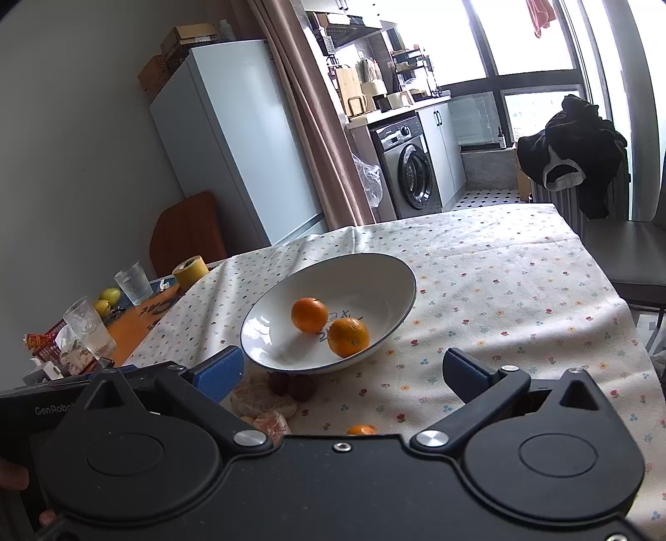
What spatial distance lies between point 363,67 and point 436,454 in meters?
2.85

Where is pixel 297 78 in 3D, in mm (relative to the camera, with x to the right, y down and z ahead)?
(-191, -850, 1142)

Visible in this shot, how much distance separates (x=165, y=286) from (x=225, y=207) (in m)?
0.57

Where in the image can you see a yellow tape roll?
(190, 269)

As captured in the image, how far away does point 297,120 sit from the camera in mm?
1205

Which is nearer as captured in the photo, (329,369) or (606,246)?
(329,369)

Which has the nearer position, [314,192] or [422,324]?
[422,324]

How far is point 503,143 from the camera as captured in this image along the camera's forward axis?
226.7 cm

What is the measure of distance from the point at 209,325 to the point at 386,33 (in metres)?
3.06

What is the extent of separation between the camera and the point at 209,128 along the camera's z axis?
1.00 metres

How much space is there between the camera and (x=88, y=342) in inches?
18.20

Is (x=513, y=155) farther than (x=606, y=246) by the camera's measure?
Yes

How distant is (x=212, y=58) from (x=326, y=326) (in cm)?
111.8

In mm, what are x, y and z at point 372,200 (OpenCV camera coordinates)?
(161, -391, 1596)

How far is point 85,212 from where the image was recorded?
1.01 meters

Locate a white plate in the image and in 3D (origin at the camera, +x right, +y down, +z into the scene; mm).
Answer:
(395,270), at (63, -5, 362)

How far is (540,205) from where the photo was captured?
44.9 centimetres

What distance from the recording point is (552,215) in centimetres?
40.9

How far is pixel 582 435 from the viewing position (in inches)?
1.77

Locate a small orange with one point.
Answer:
(361, 429)
